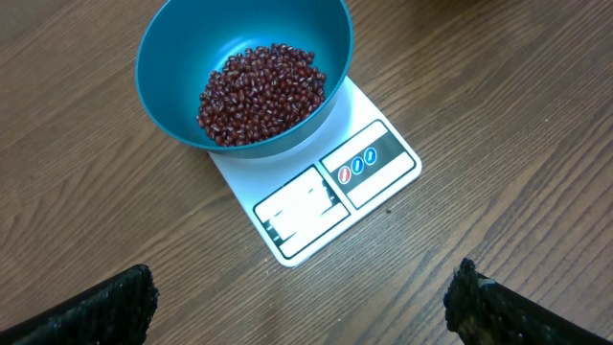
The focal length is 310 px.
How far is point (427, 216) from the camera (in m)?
0.271
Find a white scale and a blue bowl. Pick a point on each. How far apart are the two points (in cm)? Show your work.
White scale: pixel (307, 190), depth ≈ 27.5 cm
Blue bowl: pixel (201, 30), depth ≈ 28.1 cm
Gap in the image plane ≈ 17.4 cm
Depth gap = 28.1 - 27.5 = 0.6 cm
Distance = √(gap in the image plane² + depth gap²) = √(17.4² + 0.6²) = 17.4 cm
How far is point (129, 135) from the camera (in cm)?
34.1
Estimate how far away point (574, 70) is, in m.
0.294
